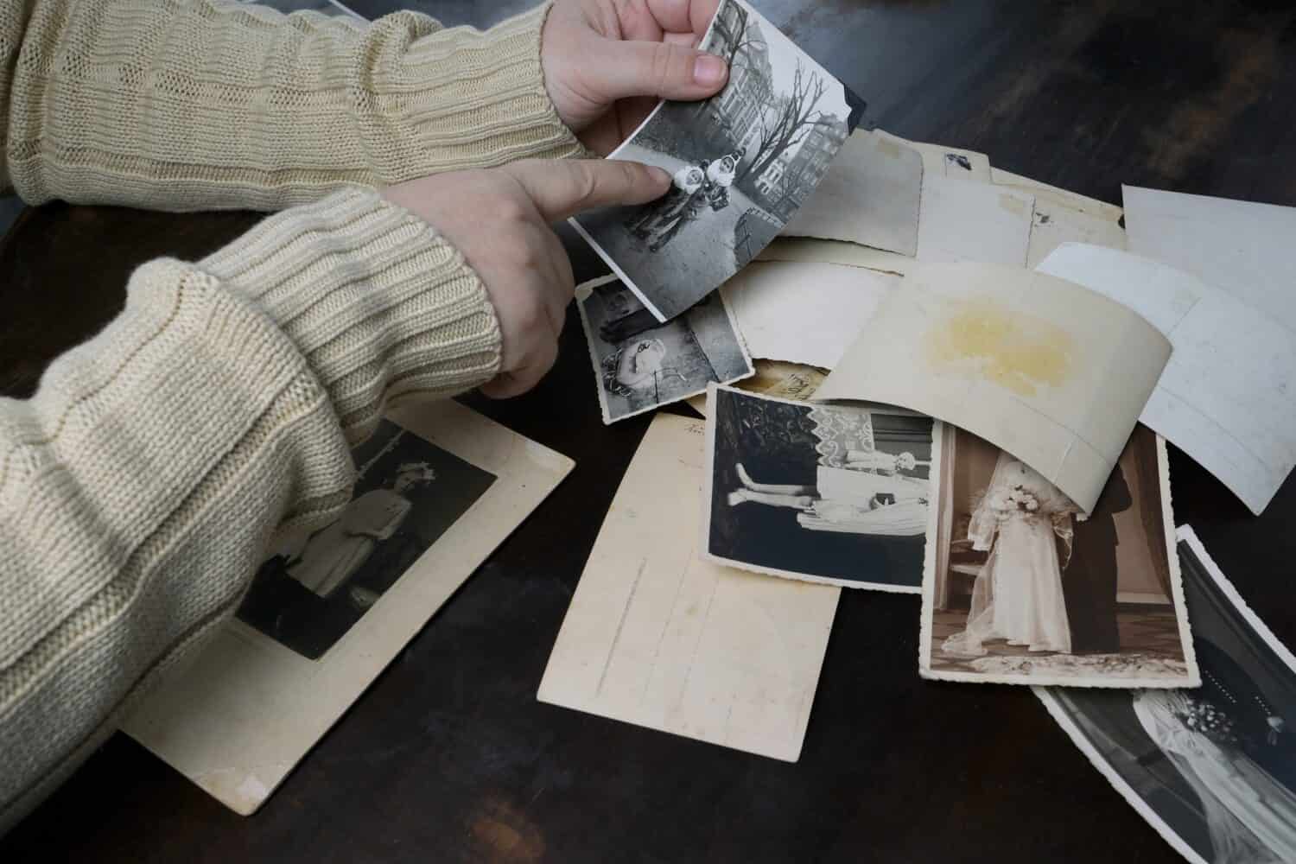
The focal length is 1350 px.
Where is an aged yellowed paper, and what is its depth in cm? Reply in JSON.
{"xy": [336, 579], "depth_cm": 45.8}
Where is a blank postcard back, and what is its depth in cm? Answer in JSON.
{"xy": [687, 619], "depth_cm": 45.2}
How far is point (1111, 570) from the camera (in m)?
0.458
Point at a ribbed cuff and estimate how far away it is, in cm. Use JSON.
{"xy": [367, 302], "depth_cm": 43.4}
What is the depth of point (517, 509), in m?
0.477
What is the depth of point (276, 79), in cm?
54.5
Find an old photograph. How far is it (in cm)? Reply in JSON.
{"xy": [1052, 574], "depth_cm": 45.7}
